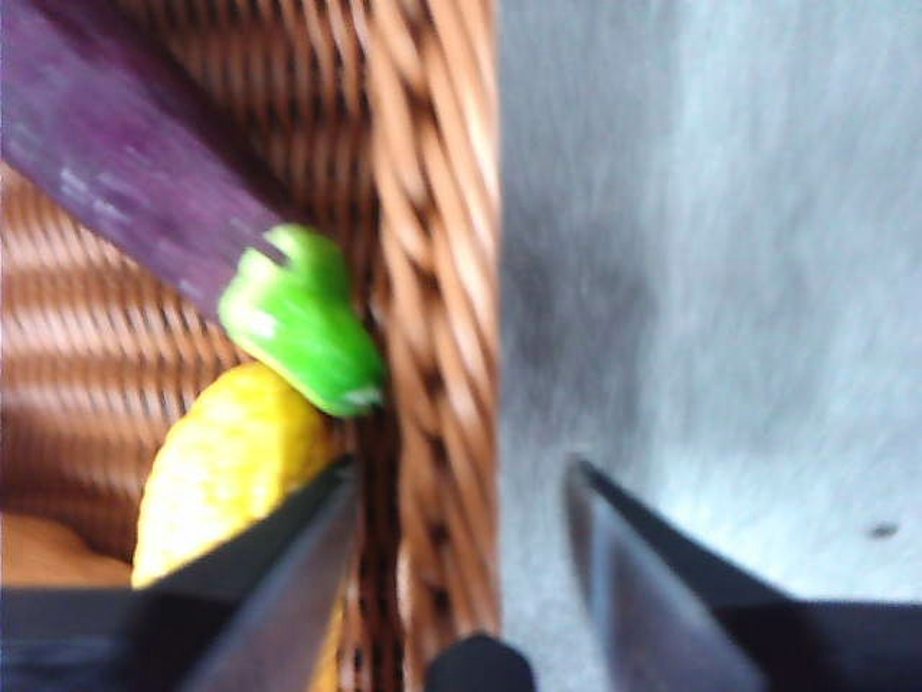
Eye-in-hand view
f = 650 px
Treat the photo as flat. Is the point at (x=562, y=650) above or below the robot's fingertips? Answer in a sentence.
The point at (x=562, y=650) appears below the robot's fingertips in the photo.
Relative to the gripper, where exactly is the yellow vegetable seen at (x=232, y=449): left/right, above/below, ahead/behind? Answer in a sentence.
I'd say 4.5 cm to the left, 0.9 cm up and 0.7 cm back.
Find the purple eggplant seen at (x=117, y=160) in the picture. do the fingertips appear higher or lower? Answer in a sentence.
The fingertips are lower in the picture.
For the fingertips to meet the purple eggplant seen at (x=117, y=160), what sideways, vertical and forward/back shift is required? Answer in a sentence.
It's 6.4 cm to the left, 6.1 cm up and 0.6 cm forward.
